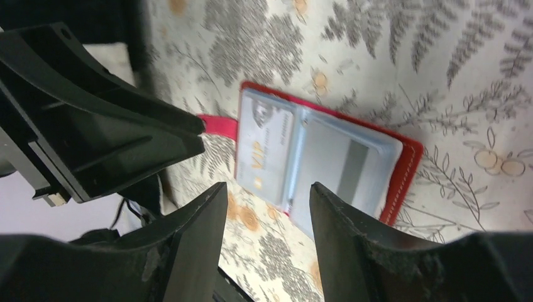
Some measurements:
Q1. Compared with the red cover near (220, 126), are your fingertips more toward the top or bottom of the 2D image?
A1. bottom

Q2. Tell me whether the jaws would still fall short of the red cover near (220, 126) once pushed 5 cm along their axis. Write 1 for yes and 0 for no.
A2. 1

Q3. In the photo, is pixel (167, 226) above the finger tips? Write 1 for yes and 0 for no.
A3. 0

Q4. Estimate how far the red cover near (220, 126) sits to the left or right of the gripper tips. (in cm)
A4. left: 5.0

